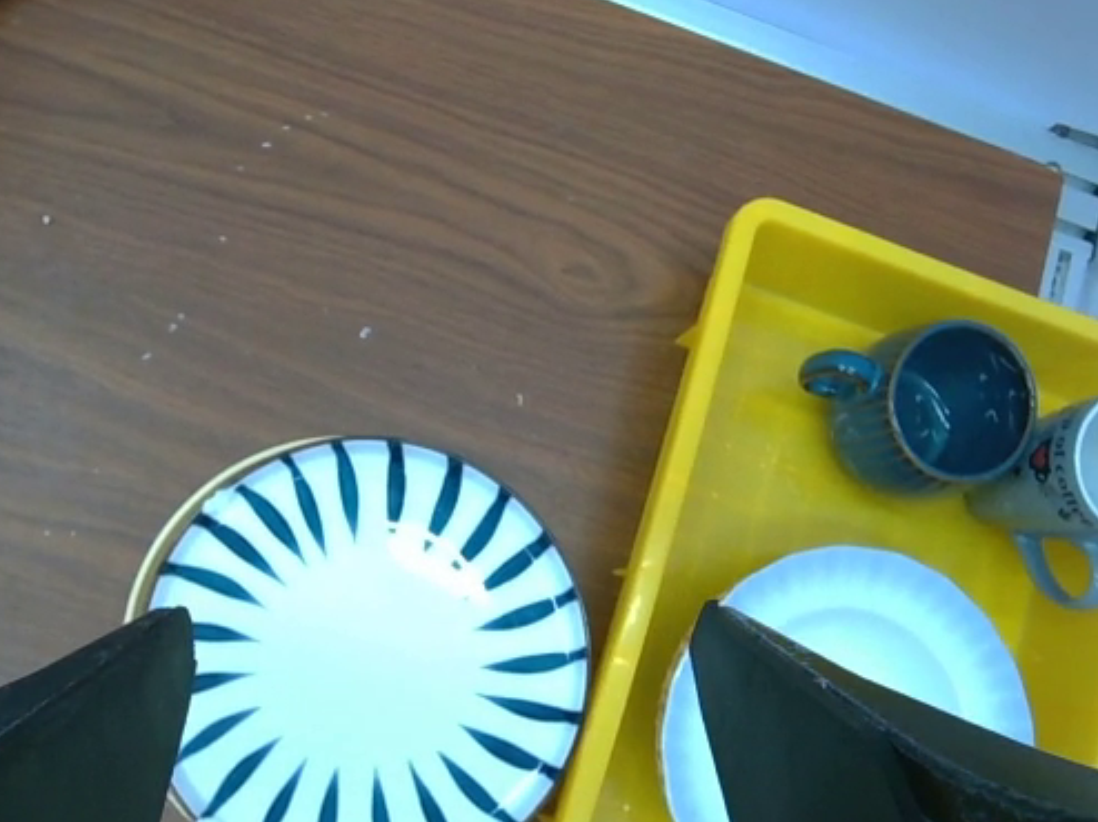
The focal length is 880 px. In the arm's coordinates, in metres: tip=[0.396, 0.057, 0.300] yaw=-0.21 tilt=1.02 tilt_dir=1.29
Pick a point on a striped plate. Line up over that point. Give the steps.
Striped plate: at (394, 636)
Spot straight below the gripper: (381, 634)
Offset right in the image ≈ 0.006 m
Offset up in the image ≈ -0.002 m
Image right, in the arm's axes = (cos(yaw), sin(yaw)) = (cos(-0.21), sin(-0.21)) = (0.978, -0.208)
Image up, in the arm's axes = (-sin(yaw), cos(yaw)) = (0.208, 0.978)
Move = offset right × image right + offset up × image up = 0.006 × (0.978, -0.208) + (-0.002) × (0.208, 0.978) = (0.005, -0.003) m
New position = tip + move = (0.396, 0.057) + (0.005, -0.003) = (0.401, 0.054) m
Length of the move = √(0.005² + (-0.003)²) = 0.006 m
Already lined up (within 0.02 m)? 0.006 < 0.02, so yes
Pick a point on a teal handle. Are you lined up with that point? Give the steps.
Teal handle: at (834, 374)
Spot straight below the gripper: (381, 634)
Offset right in the image ≈ 0.213 m
Offset up in the image ≈ 0.123 m
Image right, in the arm's axes = (cos(yaw), sin(yaw)) = (cos(-0.21), sin(-0.21)) = (0.978, -0.208)
Image up, in the arm's axes = (-sin(yaw), cos(yaw)) = (0.208, 0.978)
Move = offset right × image right + offset up × image up = 0.213 × (0.978, -0.208) + 0.123 × (0.208, 0.978) = (0.234, 0.076) m
New position = tip + move = (0.396, 0.057) + (0.234, 0.076) = (0.630, 0.133) m
Length of the move = √(0.234² + 0.076²) = 0.246 m
Lined up (within 0.02 m)? 0.246 ≥ 0.02, so no
